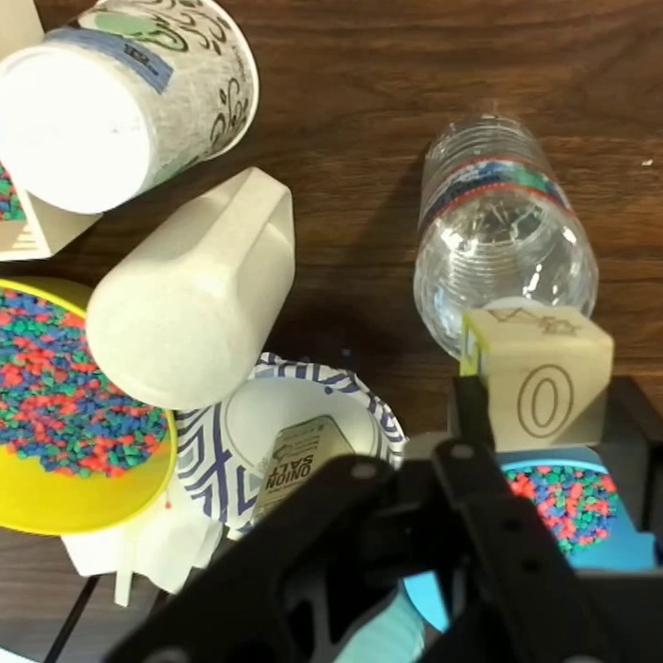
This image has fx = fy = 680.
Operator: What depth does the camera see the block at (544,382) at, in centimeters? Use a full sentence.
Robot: The camera is separated from the block at (544,382) by 15.8 centimeters.
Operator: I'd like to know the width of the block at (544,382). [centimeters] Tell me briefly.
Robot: The width of the block at (544,382) is 3.0 centimeters.
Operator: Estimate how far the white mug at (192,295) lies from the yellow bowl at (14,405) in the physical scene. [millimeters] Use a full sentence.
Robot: The Euclidean distance from the yellow bowl at (14,405) to the white mug at (192,295) measures 216 millimeters.
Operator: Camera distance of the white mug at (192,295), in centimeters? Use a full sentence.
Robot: Looking through the camera, the white mug at (192,295) is about 29.4 centimeters away.
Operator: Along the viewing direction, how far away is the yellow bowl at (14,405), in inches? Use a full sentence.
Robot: Measured from the camera, the yellow bowl at (14,405) is 16.8 inches away.
